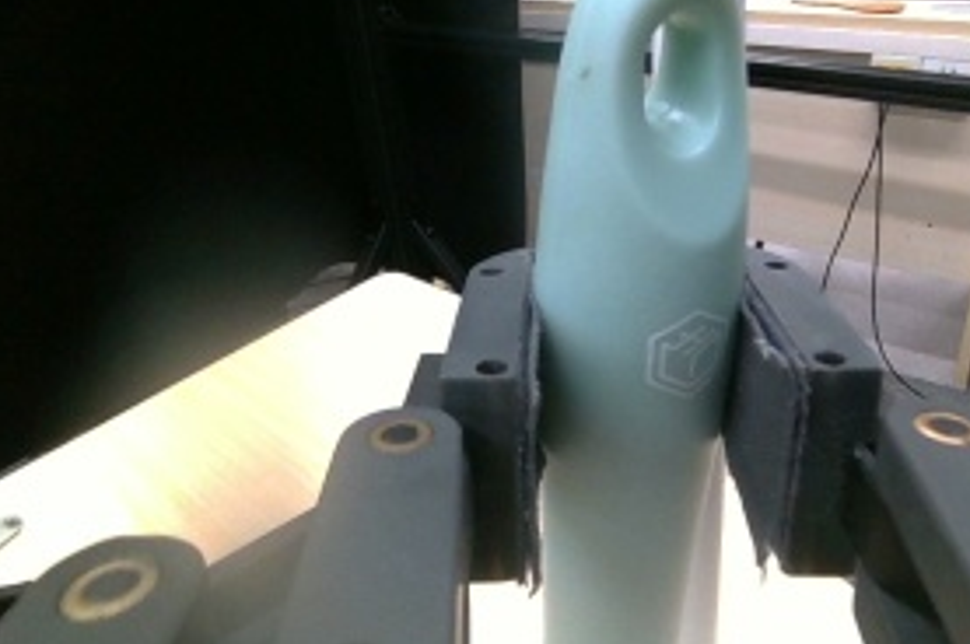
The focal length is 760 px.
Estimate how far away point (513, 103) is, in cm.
150.6
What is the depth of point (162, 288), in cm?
154.5
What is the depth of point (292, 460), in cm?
58.0
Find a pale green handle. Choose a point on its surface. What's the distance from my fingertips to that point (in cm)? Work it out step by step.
Where the fingertips would meet: pixel (619, 309), depth ≈ 11.2 cm
Pale green handle: pixel (639, 246), depth ≈ 8.3 cm
Ahead = object depth - fingertip depth = 8.3 - 11.2 = -2.9 cm
Right of the fingertips ≈ 0.0 cm
Down from the fingertips ≈ -0.9 cm
Total distance = √(ahead² + right² + down²) = √((-2.9)² + 0.0² + (-0.9)²) = 3.0 cm
